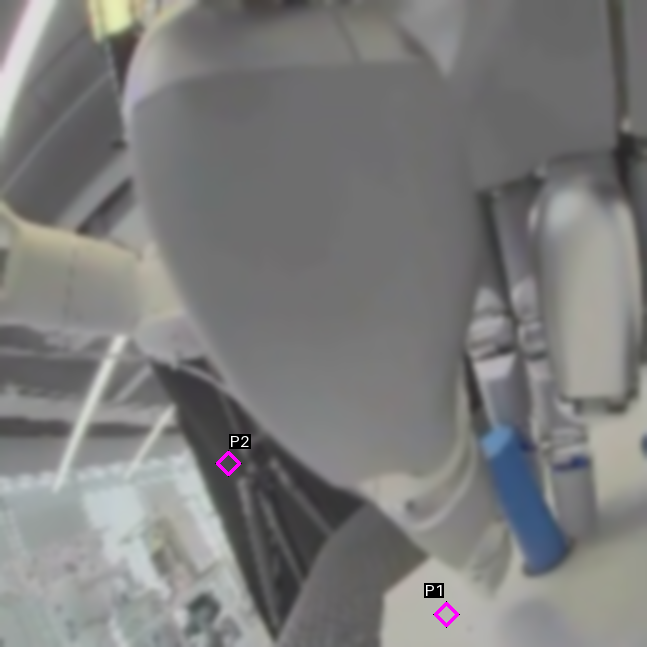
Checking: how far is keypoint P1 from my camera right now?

around 139 mm

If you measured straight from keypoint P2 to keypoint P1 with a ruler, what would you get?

around 1518 mm

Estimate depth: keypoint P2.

around 1542 mm

